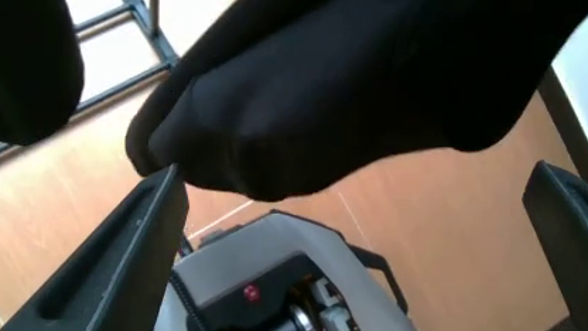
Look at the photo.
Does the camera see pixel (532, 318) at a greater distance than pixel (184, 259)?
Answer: Yes.
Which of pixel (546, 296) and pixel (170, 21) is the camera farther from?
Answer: Pixel (546, 296).
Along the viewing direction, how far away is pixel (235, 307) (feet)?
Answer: 2.9 feet.
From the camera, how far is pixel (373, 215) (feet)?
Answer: 4.1 feet.
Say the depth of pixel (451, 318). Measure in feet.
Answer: 4.2 feet.
